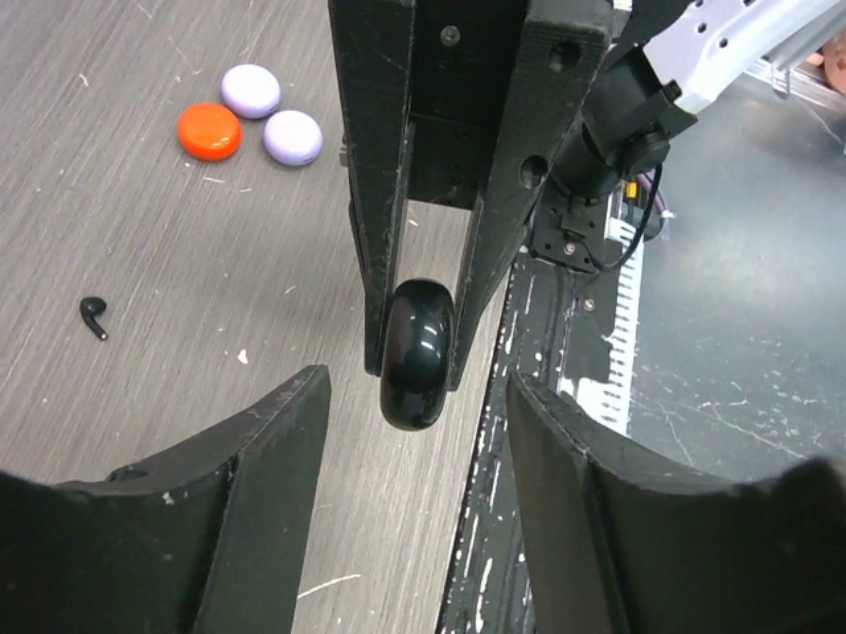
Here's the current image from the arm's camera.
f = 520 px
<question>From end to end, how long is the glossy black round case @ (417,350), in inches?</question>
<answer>~1.9in.</answer>
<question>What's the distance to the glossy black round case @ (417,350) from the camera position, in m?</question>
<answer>~0.158m.</answer>
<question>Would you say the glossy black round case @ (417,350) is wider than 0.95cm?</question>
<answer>Yes.</answer>
